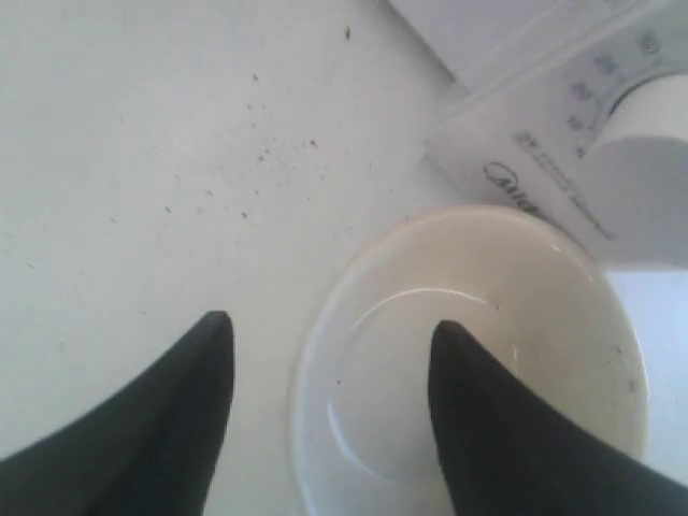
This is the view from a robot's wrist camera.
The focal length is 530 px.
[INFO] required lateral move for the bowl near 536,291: right
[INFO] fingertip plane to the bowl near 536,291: 7.5 cm
